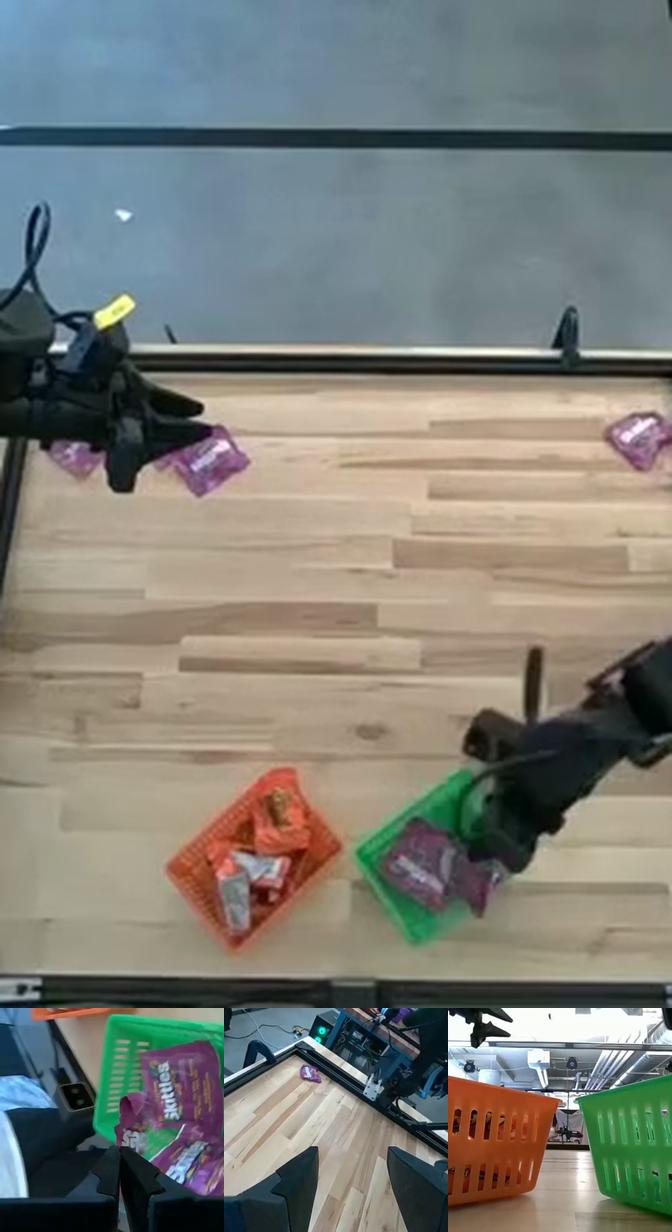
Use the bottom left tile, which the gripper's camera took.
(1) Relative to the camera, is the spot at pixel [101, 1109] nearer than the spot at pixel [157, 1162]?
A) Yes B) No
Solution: B)
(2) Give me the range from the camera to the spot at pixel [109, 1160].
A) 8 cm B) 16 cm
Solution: A)
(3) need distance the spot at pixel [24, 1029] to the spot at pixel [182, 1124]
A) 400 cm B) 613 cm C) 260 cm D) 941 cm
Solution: C)
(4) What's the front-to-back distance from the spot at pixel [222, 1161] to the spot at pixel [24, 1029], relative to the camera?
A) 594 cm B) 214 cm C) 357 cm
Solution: B)
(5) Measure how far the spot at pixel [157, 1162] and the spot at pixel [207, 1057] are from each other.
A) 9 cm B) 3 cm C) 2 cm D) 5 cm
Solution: A)
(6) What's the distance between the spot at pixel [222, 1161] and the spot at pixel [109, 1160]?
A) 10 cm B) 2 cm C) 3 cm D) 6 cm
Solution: A)
